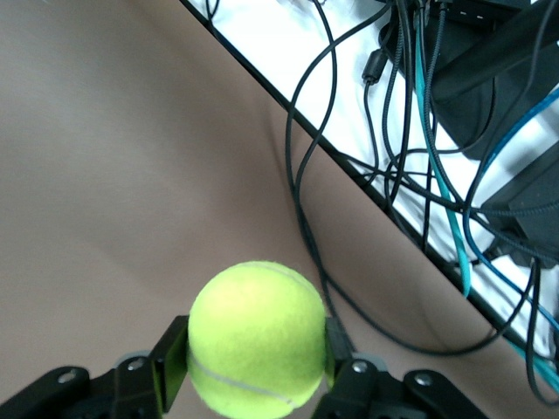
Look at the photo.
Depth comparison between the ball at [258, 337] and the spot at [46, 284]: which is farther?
The spot at [46, 284].
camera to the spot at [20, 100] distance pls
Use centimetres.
26.3 centimetres.
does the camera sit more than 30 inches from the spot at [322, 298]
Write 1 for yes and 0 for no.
0
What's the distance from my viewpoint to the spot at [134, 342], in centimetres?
26.9 centimetres.
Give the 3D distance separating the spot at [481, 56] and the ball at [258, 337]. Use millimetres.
288 millimetres.
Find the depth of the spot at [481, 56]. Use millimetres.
276 millimetres.
